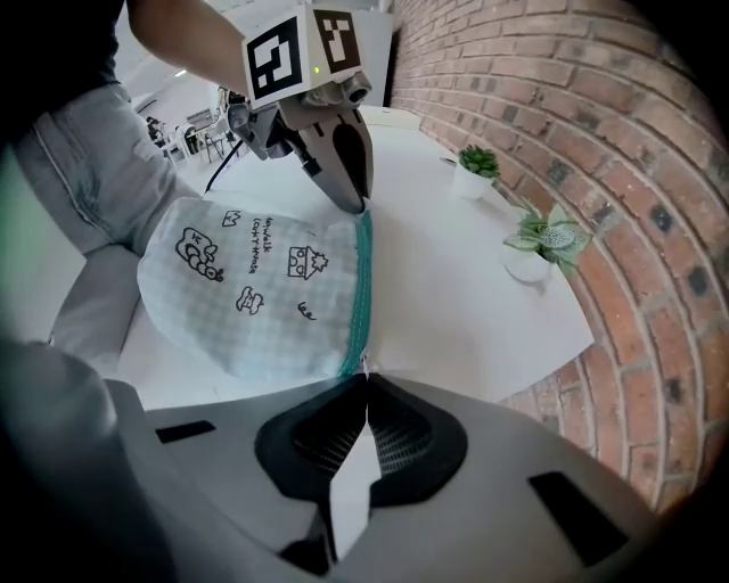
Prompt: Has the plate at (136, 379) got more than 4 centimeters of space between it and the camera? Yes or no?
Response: I can't tell, because I don't see any plate.

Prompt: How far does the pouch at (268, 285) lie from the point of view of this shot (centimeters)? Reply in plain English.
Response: Seen from the camera, the pouch at (268, 285) lies at a depth of 11 centimeters.

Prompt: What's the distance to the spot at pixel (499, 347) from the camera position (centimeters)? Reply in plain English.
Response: The distance between the lens and the spot at pixel (499, 347) is 12 centimeters.

